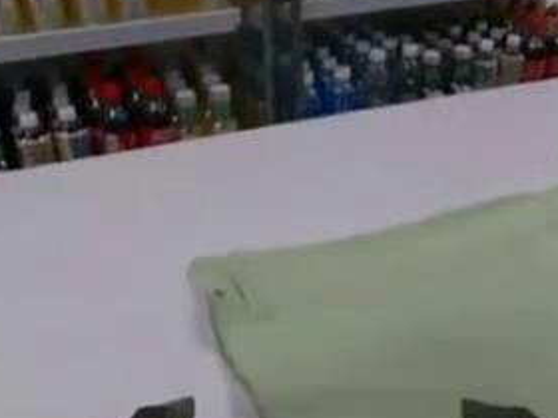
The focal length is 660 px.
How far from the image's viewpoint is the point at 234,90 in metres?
1.374

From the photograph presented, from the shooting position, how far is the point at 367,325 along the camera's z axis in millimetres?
350

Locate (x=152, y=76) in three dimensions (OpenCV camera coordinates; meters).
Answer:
(-0.237, -0.246, 1.259)

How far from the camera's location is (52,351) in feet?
1.112

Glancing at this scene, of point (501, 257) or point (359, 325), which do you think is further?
point (501, 257)

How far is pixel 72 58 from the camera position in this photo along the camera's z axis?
4.350 ft

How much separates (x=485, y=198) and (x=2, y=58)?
919 millimetres

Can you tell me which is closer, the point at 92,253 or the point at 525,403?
the point at 525,403

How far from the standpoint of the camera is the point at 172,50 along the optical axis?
142.5 centimetres

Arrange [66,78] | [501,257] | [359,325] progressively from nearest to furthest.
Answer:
1. [359,325]
2. [501,257]
3. [66,78]

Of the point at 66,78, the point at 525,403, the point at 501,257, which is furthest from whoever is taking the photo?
the point at 66,78

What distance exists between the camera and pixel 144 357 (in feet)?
1.094

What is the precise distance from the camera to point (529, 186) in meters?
0.485

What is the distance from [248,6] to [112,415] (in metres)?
1.004

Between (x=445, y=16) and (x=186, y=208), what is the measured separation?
137.1 cm

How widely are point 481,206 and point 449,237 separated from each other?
4.9cm

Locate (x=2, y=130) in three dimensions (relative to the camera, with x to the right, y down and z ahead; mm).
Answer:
(-510, -143, 1233)

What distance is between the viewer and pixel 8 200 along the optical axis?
0.476 meters

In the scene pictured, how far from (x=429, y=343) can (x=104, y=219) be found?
9.28 inches

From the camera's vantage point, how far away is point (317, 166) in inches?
20.32

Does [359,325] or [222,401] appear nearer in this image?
[222,401]

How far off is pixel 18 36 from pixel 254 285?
89.9cm

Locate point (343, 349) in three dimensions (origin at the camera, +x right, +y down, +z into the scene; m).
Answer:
(0.033, 0.073, 0.335)
